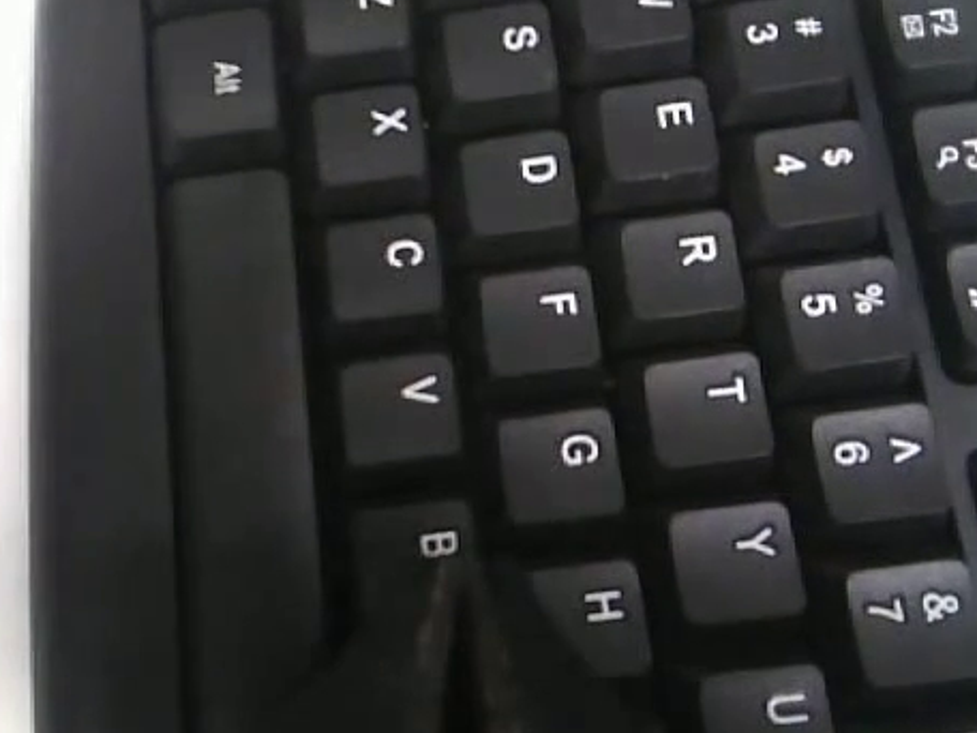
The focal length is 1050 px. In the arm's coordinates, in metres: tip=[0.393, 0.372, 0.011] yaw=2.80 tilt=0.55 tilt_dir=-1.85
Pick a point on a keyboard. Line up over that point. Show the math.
Keyboard: pixel (669, 266)
Where the gripper would land: (460, 685)
Offset right in the picture ≈ 0.026 m
Offset up in the picture ≈ 0.053 m
Picture right, in the arm's axes = (cos(yaw), sin(yaw)) = (cos(2.80), sin(2.80)) = (-0.942, 0.335)
Picture up, in the arm's axes = (-sin(yaw), cos(yaw)) = (-0.335, -0.942)
Move = offset right × picture right + offset up × picture up = 0.026 × (-0.942, 0.335) + 0.053 × (-0.335, -0.942) = (-0.042, -0.041) m
Target = tip + move = (0.393, 0.372) + (-0.042, -0.041) = (0.351, 0.331) m
Length of the move = √((-0.042)² + (-0.041)²) = 0.059 m
Lined up before moving (within 0.02 m)? 0.059 ≥ 0.02, so no
